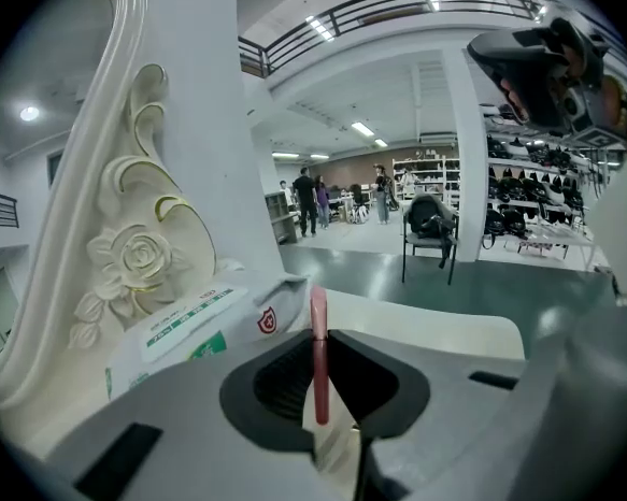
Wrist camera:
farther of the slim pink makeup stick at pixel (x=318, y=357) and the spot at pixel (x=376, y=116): the spot at pixel (x=376, y=116)
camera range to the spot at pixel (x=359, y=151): 4.38 metres
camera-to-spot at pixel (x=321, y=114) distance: 2.86 metres
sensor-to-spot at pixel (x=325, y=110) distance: 2.70 metres
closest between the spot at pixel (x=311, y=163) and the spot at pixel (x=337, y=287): the spot at pixel (x=337, y=287)
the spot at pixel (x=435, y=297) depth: 1.15 metres
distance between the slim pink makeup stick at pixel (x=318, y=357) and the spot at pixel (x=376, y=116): 4.54 metres
